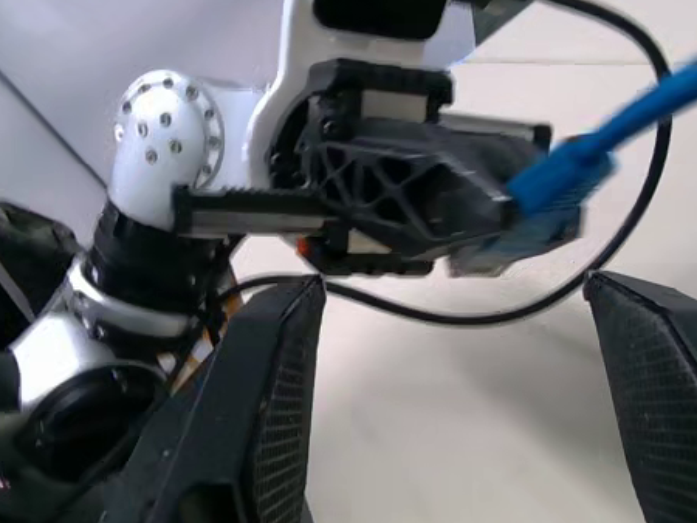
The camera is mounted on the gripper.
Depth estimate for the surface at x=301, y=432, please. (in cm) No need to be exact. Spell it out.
eight centimetres

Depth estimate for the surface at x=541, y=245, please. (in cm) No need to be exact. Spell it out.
eleven centimetres

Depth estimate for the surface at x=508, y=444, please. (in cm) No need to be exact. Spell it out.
twenty-eight centimetres

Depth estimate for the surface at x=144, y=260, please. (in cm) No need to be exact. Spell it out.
twenty-eight centimetres

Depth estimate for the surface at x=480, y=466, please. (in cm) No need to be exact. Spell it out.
twenty-eight centimetres

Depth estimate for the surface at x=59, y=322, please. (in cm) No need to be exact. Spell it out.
thirty centimetres

